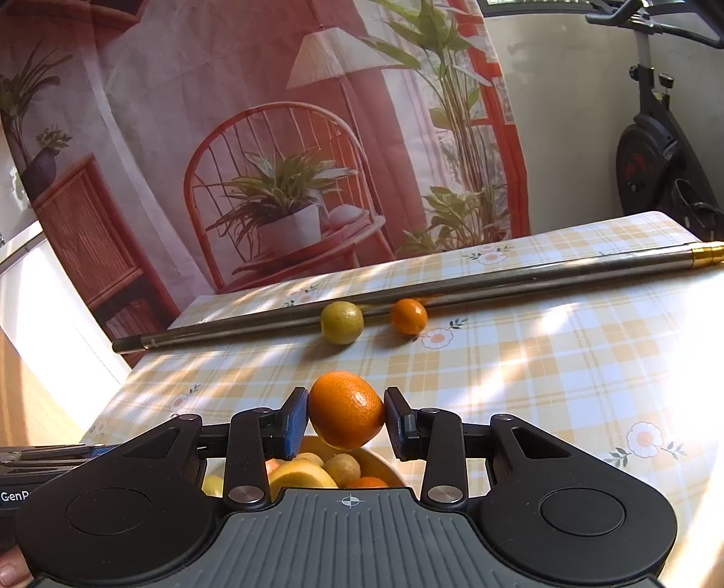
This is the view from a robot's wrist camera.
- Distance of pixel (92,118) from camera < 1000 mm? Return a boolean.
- true
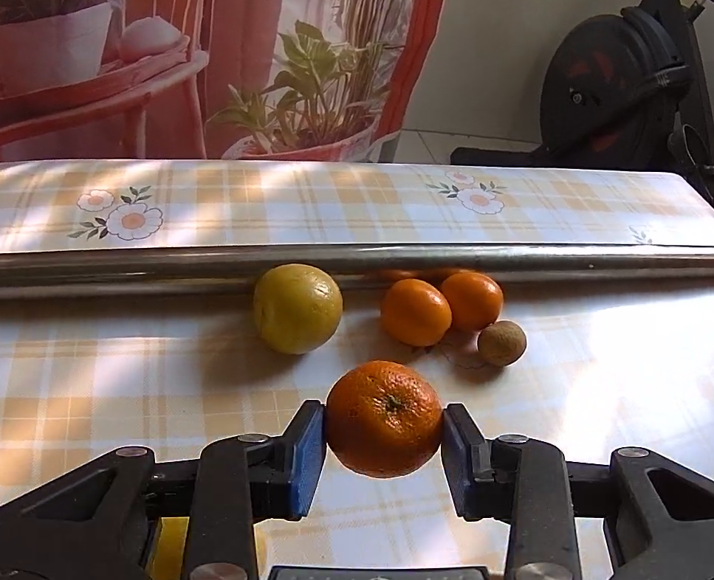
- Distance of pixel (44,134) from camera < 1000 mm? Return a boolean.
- true
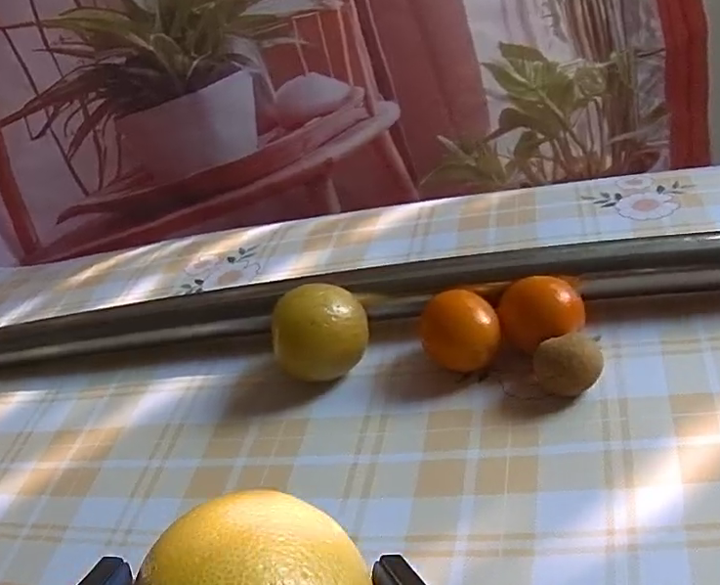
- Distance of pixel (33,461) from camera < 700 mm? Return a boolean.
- true
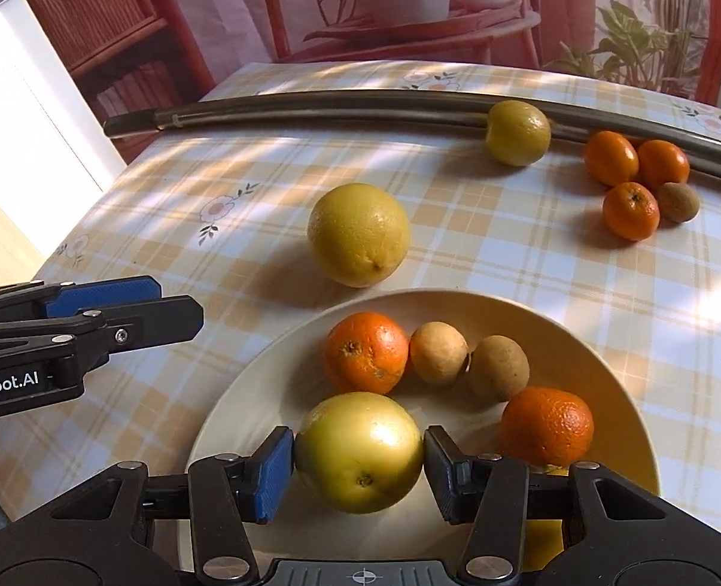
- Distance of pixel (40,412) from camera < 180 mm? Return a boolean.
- false
